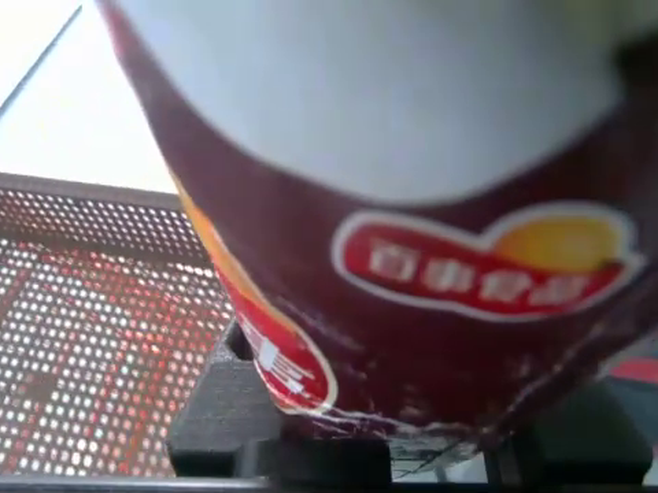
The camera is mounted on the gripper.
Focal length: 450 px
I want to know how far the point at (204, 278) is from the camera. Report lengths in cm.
45.6cm
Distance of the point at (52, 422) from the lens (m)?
0.408m
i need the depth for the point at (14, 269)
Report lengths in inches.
18.4in
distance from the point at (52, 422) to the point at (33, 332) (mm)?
91mm
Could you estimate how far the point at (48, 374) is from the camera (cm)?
42.7cm
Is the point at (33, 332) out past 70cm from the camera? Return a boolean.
false
